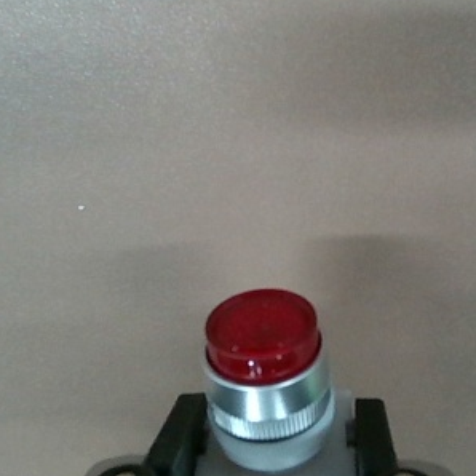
Edge to edge, the red button at column 261, row 333 spans 1 inch.
